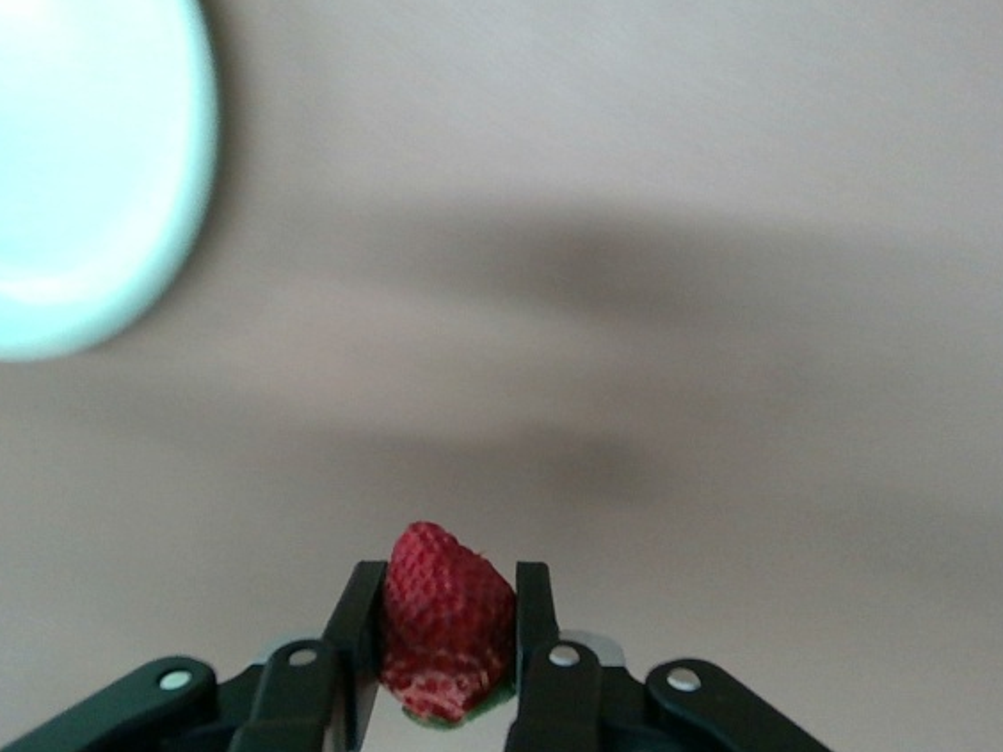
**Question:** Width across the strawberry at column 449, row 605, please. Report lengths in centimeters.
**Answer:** ~2.6 centimeters

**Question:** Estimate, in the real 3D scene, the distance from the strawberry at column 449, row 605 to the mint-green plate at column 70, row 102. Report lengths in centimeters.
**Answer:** ~22.4 centimeters

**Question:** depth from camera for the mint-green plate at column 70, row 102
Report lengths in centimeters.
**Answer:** ~24.2 centimeters

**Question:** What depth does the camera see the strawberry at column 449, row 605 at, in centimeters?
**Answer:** ~13.3 centimeters

